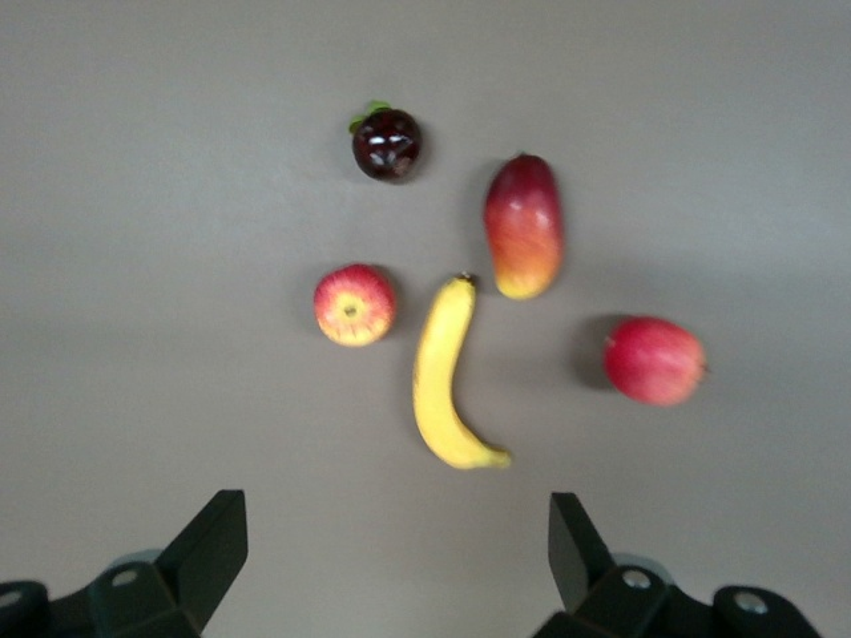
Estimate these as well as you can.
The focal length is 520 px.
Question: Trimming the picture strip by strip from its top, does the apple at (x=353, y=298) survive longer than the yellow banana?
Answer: no

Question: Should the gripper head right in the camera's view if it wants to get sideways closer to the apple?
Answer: no

